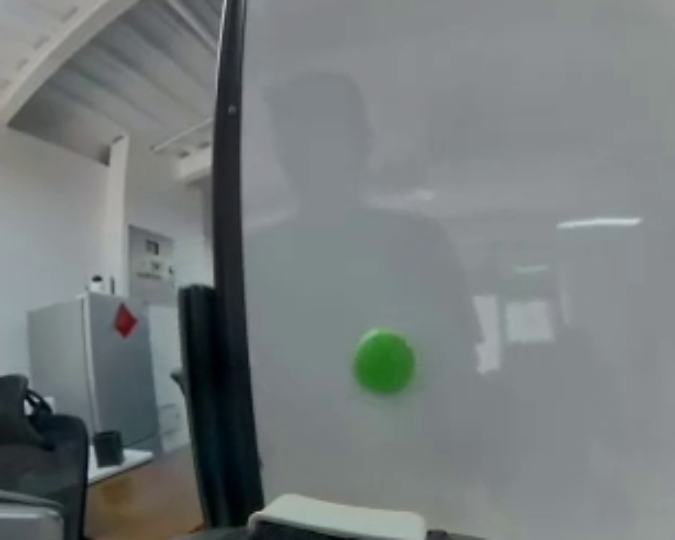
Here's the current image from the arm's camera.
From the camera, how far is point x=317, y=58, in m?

About 0.218 m.

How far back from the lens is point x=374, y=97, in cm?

Maybe 19.8 cm.

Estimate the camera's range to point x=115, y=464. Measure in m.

1.015 m.

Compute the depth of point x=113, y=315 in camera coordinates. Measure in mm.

1873 mm from the camera.

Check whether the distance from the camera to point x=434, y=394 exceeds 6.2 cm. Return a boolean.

true

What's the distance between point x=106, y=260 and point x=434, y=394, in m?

About 3.141 m, straight-line.

